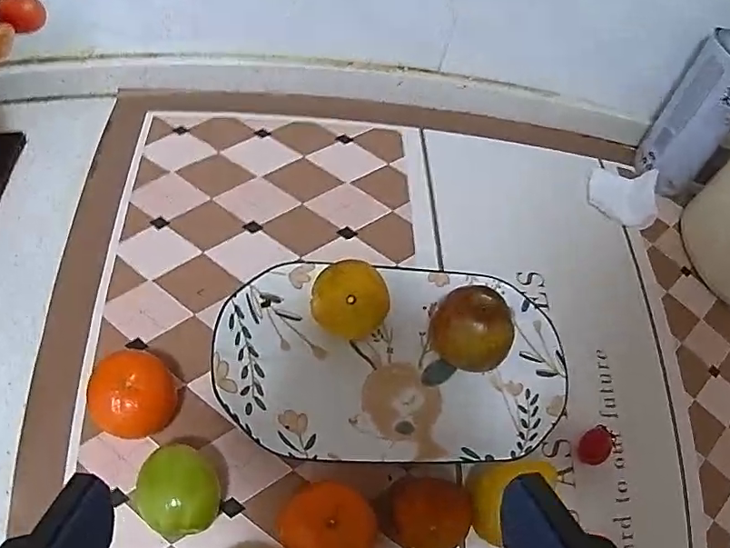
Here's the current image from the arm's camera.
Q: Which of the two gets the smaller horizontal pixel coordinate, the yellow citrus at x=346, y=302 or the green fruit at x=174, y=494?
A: The green fruit
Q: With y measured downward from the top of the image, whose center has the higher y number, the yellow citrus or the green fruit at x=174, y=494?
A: The green fruit
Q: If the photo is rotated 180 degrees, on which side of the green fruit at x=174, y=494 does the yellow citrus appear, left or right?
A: Left
